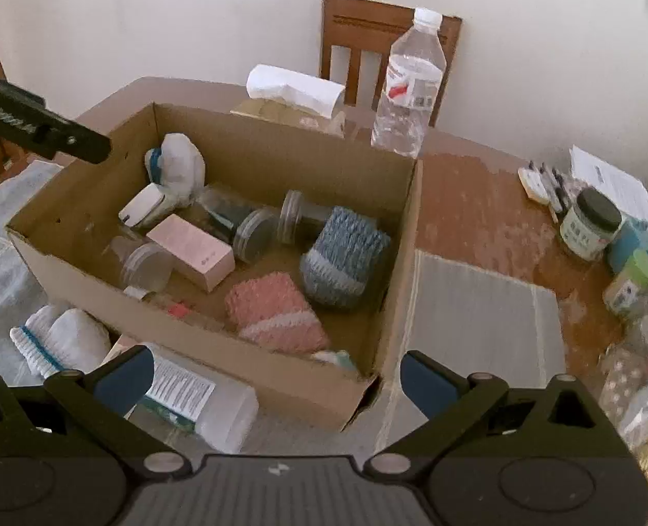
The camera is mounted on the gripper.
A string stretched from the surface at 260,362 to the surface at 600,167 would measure 1117 millimetres.
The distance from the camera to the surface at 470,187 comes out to 508 millimetres.
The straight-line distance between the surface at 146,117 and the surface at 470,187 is 426 millimetres.
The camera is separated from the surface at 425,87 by 405 millimetres.
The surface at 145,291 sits 281 millimetres from the camera.
